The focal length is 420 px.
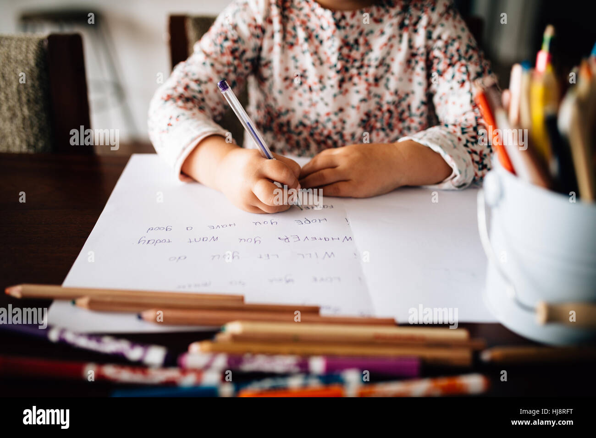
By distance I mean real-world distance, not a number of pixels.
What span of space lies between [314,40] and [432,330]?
0.54 meters

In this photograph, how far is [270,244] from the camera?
1.26 ft

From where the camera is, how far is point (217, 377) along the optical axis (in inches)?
9.5

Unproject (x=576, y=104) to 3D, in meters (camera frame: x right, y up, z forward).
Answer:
(0.15, 0.06, 0.23)

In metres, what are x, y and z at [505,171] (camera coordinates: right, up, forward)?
(0.14, 0.03, 0.27)

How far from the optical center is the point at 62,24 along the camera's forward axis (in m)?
1.68

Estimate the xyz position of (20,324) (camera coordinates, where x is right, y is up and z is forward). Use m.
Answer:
(-0.19, -0.07, 0.28)

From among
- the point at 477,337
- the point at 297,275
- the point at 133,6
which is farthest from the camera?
the point at 133,6

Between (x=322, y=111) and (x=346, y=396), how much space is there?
1.77 feet

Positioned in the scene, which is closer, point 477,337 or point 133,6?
point 477,337

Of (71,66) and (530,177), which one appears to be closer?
(530,177)

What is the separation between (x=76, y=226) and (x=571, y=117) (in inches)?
16.3

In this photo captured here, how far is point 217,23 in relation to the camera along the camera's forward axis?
25.7 inches

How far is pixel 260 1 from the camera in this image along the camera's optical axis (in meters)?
0.64

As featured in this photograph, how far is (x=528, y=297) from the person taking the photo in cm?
28

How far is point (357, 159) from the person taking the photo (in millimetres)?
476

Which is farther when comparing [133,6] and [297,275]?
[133,6]

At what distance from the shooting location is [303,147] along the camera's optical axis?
0.73 metres

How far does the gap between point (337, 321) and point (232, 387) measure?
79 millimetres

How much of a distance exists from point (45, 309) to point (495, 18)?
1851mm

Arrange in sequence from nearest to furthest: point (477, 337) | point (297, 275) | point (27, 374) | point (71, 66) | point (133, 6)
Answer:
point (27, 374), point (477, 337), point (297, 275), point (71, 66), point (133, 6)

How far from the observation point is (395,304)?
32cm

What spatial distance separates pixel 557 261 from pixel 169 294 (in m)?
0.26
